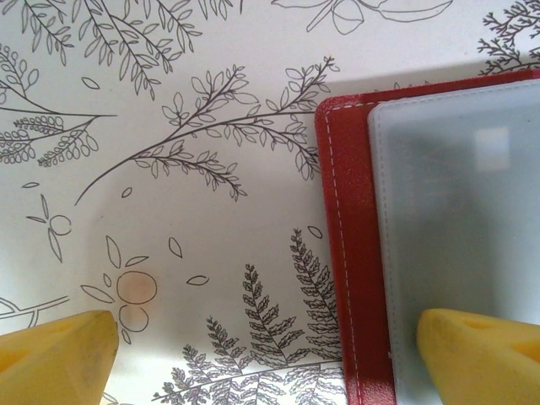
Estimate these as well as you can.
In the eye-in-hand camera, how far vertically is the red card holder near (342, 116) from the gripper's approach line? No need to be exact.
=> Up: 0.05 m
Along the approach axis only, how far from the fingertips to the red card holder near (342, 116)? No need to be exact.
=> 0.02 m
Is the red card holder near (342, 116) left or right of the robot hand?
=> Right
